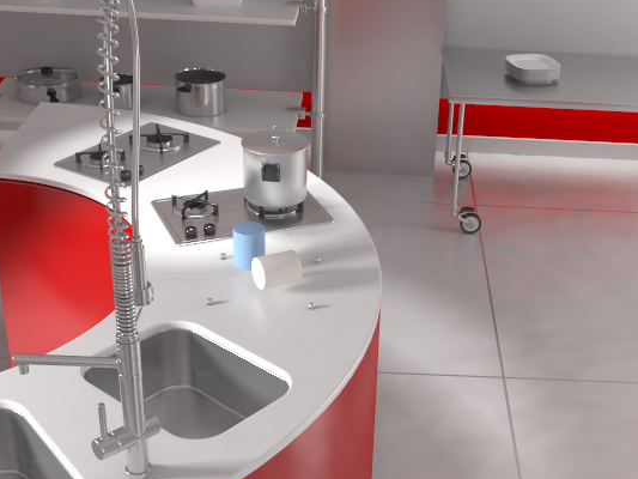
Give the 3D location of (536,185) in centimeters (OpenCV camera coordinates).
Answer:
(113, -28, 544)

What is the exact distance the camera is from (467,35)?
524cm

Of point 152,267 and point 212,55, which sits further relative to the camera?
point 212,55

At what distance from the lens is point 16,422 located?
7.38 feet

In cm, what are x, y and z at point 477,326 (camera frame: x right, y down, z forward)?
(63, 35, 419)

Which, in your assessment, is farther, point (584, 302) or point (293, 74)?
point (293, 74)

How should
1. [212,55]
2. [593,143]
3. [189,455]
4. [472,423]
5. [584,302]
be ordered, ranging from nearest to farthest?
[189,455] → [472,423] → [584,302] → [212,55] → [593,143]

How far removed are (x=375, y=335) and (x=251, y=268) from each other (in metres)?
0.35

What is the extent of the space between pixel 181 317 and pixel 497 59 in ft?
9.78

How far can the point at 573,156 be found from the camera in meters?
5.79

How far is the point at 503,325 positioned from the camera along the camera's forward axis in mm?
4207

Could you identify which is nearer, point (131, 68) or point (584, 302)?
point (584, 302)

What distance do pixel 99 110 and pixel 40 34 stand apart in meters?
1.83

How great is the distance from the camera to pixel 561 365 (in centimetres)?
395

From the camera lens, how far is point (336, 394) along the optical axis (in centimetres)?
229

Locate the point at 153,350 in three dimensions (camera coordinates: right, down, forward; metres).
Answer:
(-0.39, 0.26, 2.52)

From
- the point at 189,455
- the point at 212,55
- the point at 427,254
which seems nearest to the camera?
the point at 189,455

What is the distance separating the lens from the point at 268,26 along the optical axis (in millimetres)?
5288

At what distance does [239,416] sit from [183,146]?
1228mm

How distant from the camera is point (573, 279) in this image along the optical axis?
14.9ft

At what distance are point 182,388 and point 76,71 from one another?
3.02 meters

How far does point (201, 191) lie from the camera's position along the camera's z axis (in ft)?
10.4

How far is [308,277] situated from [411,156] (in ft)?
9.34
